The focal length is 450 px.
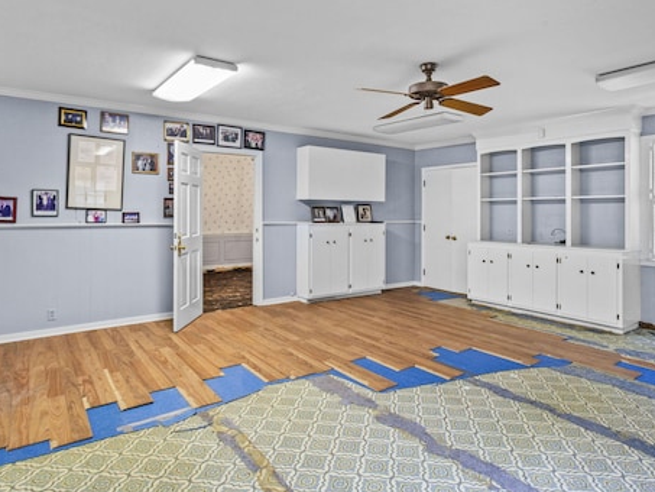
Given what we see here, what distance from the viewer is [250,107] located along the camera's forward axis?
505cm

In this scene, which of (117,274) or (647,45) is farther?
(117,274)

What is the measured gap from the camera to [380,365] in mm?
3723

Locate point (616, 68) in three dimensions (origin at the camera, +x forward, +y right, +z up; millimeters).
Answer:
(3487, 2297, 1408)

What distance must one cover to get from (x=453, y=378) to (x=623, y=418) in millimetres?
1089

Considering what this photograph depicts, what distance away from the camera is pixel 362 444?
2.48 m

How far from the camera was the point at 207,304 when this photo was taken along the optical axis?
6.13m

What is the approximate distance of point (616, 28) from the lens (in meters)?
2.73

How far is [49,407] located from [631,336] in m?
5.11

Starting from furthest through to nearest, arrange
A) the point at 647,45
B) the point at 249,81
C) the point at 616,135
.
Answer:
the point at 616,135 > the point at 249,81 > the point at 647,45

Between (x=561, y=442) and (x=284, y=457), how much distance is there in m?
1.49

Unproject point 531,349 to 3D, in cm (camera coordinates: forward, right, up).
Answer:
(414, 186, -94)

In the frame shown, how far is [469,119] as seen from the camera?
5296mm

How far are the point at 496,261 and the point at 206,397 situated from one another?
4.13 meters

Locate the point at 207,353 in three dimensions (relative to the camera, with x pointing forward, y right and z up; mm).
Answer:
(4048, -1044, -933)

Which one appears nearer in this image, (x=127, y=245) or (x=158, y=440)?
(x=158, y=440)

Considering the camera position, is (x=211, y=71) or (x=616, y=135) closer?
(x=211, y=71)

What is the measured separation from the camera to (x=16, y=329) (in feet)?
14.8

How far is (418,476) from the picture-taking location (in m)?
2.19

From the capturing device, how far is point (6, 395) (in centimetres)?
317

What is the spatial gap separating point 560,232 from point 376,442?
14.2ft

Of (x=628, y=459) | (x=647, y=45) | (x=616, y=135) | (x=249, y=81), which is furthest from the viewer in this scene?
(x=616, y=135)

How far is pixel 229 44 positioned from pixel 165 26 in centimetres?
43
